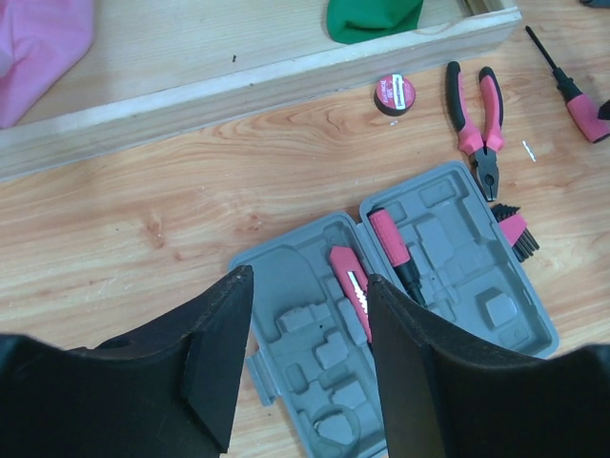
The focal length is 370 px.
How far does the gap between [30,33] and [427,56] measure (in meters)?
0.38

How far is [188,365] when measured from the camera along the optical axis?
0.244ft

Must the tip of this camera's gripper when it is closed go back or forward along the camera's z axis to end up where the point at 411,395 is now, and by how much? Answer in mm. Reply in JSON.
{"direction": "back", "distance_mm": 68}

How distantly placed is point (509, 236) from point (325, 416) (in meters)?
0.25

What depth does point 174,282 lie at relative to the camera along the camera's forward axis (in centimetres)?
33.4

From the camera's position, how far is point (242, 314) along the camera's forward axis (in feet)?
0.42

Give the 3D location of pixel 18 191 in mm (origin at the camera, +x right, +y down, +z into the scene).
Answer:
(-266, -37, 334)

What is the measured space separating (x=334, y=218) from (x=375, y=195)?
45 mm

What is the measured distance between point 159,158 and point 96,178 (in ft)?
0.20

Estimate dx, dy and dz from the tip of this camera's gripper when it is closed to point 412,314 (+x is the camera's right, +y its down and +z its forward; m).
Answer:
(0.027, 0.003, -0.052)

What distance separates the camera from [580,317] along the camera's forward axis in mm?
375

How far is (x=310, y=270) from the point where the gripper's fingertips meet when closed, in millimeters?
196

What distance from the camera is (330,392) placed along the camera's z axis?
1.048ft

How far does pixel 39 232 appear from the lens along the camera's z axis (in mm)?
329

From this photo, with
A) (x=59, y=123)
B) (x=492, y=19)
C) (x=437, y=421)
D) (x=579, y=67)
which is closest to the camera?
(x=437, y=421)

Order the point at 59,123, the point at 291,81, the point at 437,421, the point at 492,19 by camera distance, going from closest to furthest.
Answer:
the point at 437,421 → the point at 59,123 → the point at 291,81 → the point at 492,19

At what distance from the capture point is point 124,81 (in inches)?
14.26

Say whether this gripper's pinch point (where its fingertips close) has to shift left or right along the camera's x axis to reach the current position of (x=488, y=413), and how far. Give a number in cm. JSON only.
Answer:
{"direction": "right", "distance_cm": 2.6}

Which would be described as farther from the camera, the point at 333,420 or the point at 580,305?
the point at 580,305

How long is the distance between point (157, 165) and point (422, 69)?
29.9cm

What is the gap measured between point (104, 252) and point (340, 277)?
21.4 cm

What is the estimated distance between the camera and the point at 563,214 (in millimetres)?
397

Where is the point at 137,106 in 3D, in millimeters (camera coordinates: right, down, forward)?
(-145, -105, 308)

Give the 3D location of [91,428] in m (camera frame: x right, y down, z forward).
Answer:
(-0.029, 0.026, 0.048)

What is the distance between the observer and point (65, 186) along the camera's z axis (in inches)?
13.37

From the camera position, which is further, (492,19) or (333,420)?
(492,19)

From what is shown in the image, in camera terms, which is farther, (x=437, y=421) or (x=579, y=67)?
(x=579, y=67)
